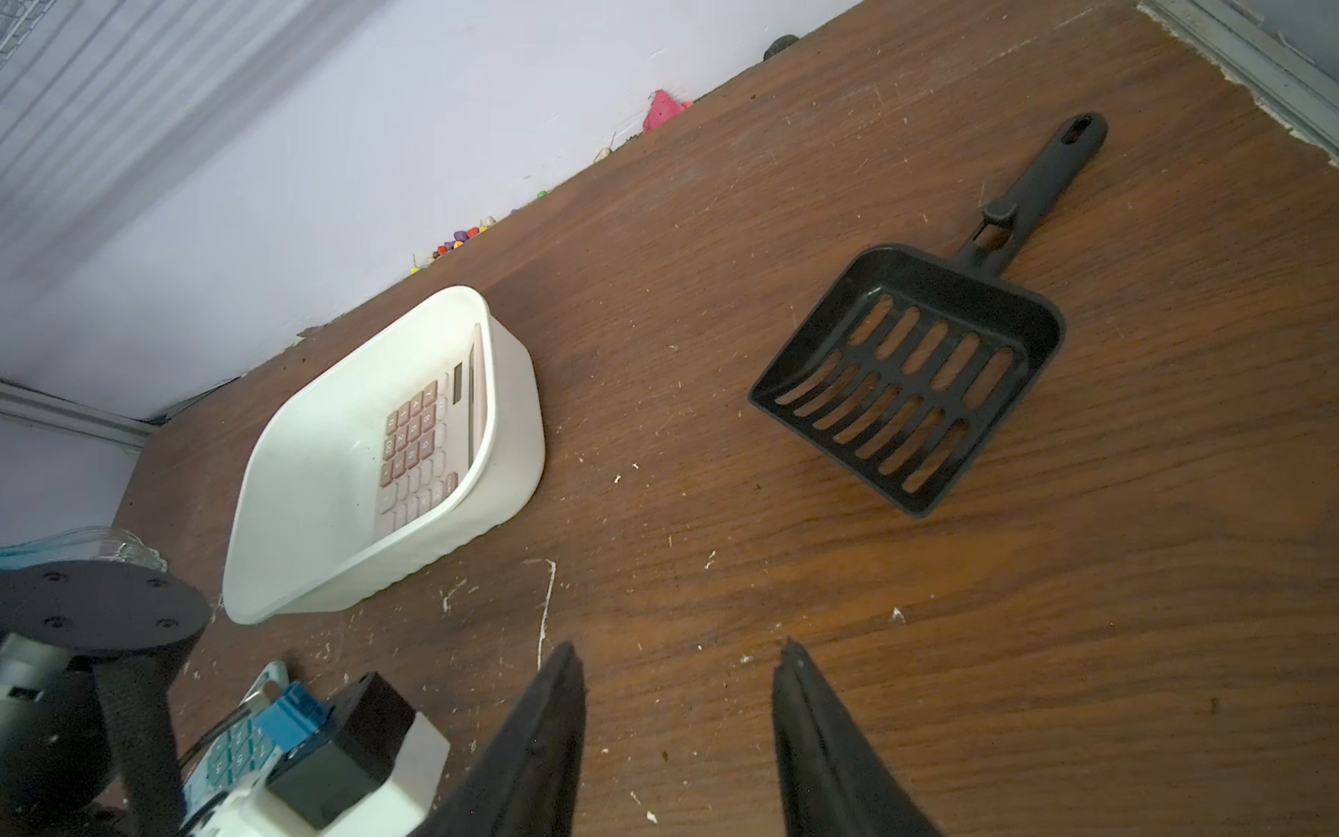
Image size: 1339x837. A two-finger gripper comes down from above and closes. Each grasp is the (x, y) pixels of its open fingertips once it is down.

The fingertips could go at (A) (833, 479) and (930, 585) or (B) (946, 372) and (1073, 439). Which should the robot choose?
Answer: B

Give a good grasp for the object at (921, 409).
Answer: [[885, 332], [948, 239]]

